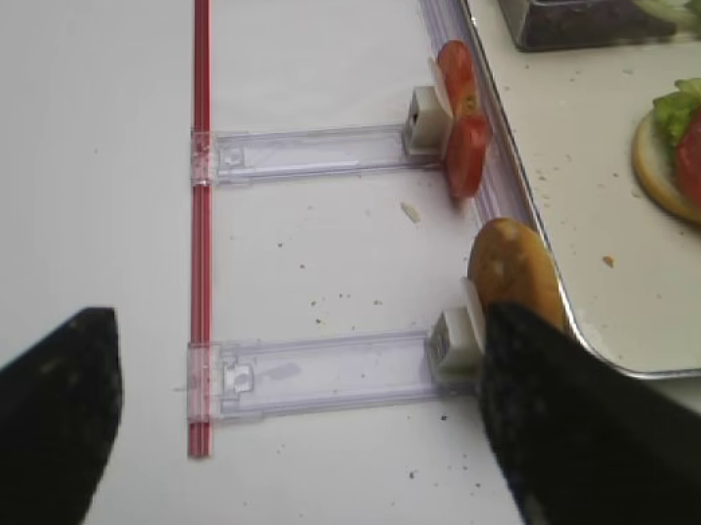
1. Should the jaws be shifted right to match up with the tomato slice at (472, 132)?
yes
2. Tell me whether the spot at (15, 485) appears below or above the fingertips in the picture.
below
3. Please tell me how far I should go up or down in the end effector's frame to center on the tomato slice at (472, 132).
down 1.0 in
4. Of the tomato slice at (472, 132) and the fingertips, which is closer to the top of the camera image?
the tomato slice at (472, 132)
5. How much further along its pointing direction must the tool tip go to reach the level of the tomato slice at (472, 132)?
9.2 in
